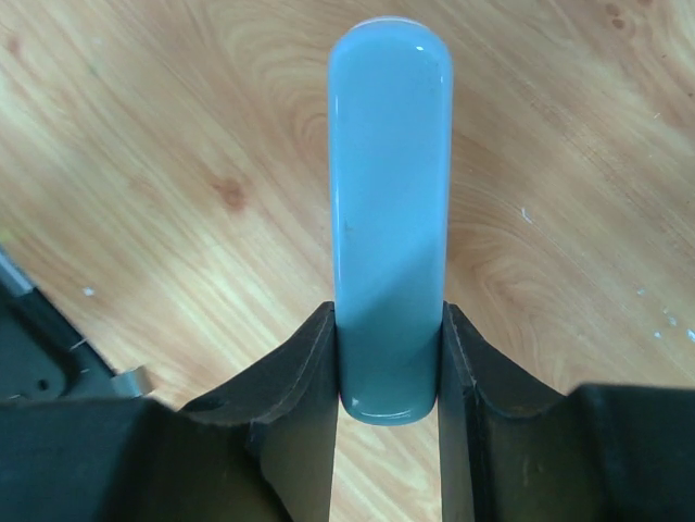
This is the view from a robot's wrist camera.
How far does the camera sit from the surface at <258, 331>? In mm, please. ~221 millimetres
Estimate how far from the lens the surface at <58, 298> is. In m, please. ~0.253 metres
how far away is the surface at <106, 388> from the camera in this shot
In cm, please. ~25.0 centimetres
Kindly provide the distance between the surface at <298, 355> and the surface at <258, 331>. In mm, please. ~126 millimetres
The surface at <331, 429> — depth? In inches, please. ~4.4 inches
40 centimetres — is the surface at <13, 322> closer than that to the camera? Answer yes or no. Yes
